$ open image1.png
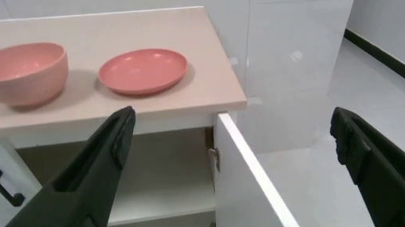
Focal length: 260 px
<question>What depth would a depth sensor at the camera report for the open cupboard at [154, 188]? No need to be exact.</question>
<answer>About 68 cm.</answer>
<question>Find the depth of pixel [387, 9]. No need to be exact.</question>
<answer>About 163 cm.</answer>
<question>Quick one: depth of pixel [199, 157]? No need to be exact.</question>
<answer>About 74 cm.</answer>
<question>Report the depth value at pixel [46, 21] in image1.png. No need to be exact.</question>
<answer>About 71 cm.</answer>
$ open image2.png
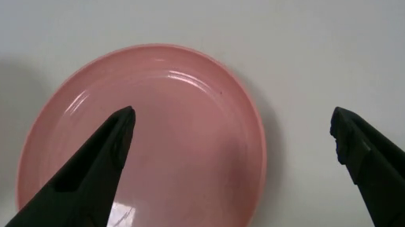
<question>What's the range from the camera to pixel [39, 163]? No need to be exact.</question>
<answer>About 20 cm.</answer>
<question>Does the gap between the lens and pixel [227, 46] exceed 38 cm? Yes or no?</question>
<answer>No.</answer>
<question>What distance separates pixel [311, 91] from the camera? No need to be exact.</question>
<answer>About 20 cm.</answer>
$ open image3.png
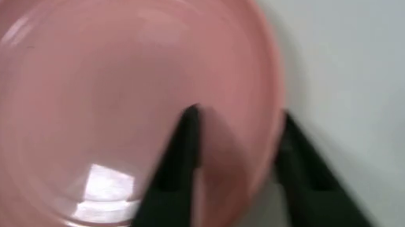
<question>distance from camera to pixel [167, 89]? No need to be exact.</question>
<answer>About 17 cm.</answer>
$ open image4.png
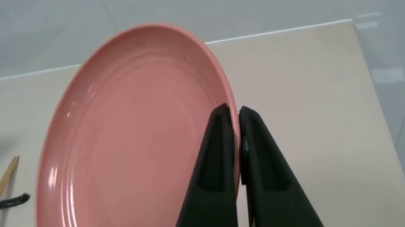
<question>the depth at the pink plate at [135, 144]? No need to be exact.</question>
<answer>About 17 cm.</answer>
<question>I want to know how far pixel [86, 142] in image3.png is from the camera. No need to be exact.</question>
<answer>About 17 cm.</answer>
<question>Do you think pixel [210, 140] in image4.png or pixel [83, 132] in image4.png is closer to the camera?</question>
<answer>Pixel [210, 140] in image4.png.</answer>
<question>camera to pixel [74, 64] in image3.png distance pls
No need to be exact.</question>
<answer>About 18 cm.</answer>
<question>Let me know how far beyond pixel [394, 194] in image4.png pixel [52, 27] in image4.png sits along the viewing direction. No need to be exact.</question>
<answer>About 61 cm.</answer>
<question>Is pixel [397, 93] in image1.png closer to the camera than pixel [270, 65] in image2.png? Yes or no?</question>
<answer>No.</answer>
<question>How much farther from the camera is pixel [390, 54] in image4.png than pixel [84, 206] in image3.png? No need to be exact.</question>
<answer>45 cm.</answer>
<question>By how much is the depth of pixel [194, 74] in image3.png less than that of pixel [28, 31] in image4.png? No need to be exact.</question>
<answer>74 cm.</answer>
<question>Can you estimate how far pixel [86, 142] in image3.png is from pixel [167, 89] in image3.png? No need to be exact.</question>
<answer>About 6 cm.</answer>
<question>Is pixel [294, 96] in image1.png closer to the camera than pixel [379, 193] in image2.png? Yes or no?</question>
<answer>No.</answer>
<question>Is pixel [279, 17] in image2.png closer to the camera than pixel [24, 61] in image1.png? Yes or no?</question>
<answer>Yes.</answer>
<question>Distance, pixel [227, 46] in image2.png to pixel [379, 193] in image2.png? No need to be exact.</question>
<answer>About 17 cm.</answer>
